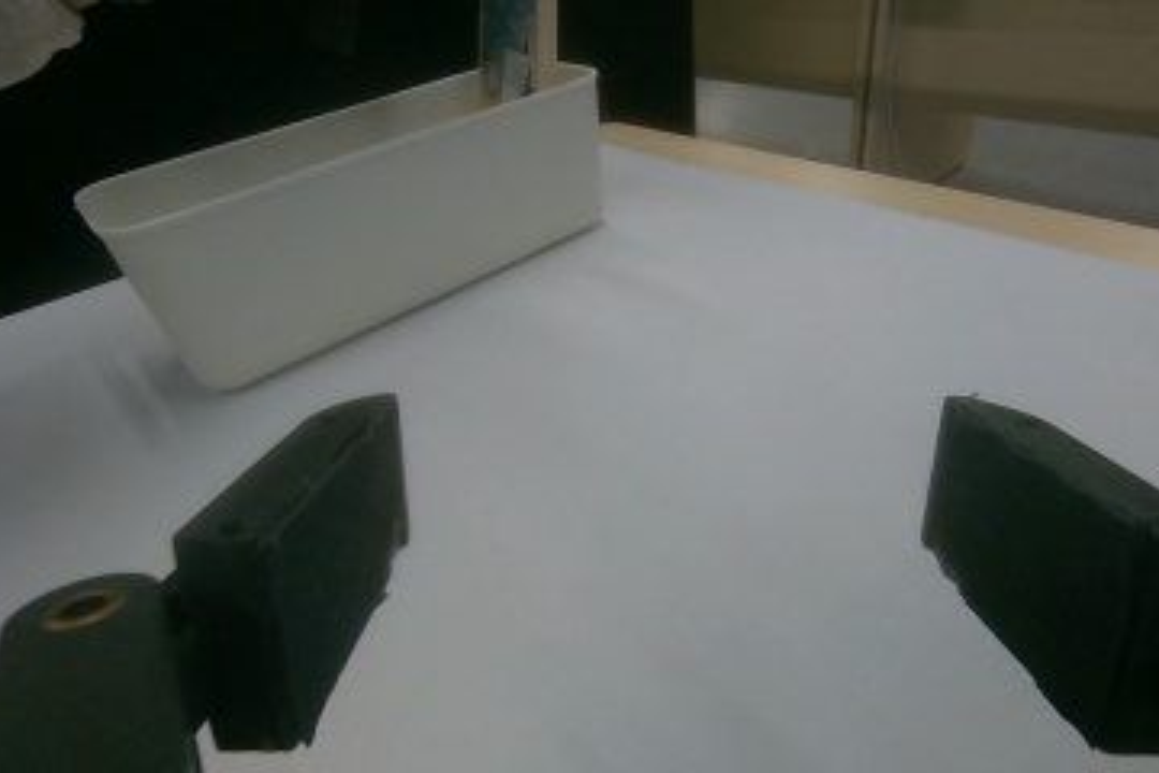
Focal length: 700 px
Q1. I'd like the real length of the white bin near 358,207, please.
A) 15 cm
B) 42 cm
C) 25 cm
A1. C

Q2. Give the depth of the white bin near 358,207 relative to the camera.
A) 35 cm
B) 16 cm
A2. A

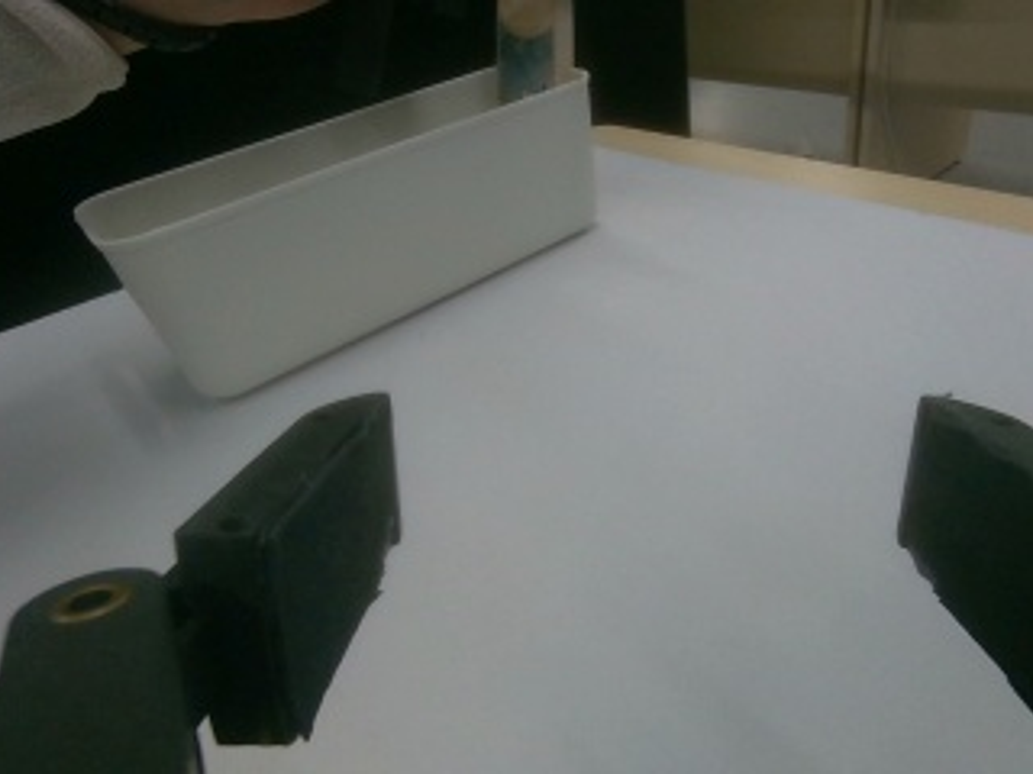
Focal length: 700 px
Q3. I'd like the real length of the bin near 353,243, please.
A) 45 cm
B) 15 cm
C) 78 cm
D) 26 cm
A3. D

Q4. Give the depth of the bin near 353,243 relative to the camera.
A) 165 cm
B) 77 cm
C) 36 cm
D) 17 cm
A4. C

